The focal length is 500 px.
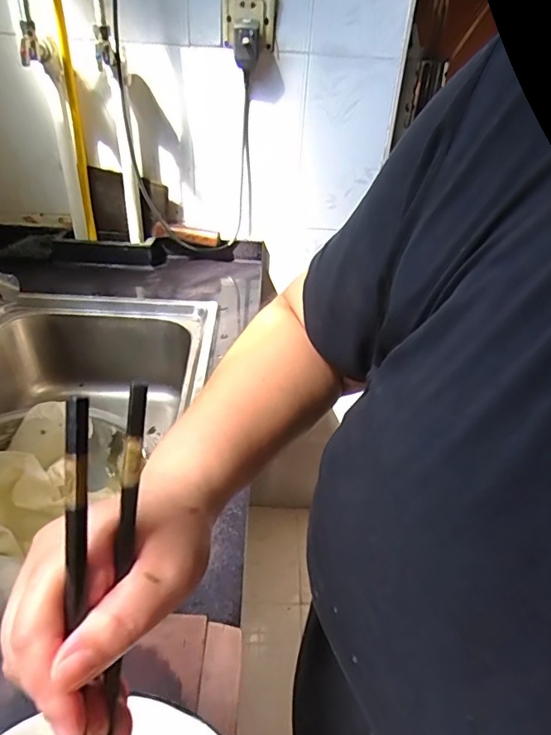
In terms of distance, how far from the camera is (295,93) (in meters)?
0.874

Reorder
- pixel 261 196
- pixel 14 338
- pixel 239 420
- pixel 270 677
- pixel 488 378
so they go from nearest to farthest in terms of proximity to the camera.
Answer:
pixel 488 378 < pixel 239 420 < pixel 14 338 < pixel 261 196 < pixel 270 677

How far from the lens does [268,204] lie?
0.992m

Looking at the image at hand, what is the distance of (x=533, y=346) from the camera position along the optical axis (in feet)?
0.592

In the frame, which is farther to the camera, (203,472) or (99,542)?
(203,472)

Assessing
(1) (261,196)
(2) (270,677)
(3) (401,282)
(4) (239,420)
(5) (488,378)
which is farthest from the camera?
(2) (270,677)

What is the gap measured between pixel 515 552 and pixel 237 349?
0.238 metres

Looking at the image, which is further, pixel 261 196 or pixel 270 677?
pixel 270 677

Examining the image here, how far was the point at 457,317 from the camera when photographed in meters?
0.211

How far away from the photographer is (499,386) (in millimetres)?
185

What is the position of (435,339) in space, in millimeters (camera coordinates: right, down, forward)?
(70, -12, 218)

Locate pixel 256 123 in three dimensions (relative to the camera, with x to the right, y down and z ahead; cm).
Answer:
(-3.5, -43.9, 89.9)

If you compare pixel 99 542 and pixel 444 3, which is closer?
pixel 99 542

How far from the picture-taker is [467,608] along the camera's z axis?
0.561 ft

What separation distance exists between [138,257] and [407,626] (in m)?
0.900

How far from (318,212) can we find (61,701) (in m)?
0.919

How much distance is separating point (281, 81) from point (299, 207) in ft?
0.718

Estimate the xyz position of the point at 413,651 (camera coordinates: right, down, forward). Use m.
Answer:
(0.050, 0.103, 0.181)

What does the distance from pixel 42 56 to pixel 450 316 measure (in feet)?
2.743

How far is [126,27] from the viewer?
76.6 centimetres

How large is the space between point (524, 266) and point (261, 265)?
849 mm

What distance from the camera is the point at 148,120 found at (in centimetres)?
87.1

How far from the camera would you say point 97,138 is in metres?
0.896
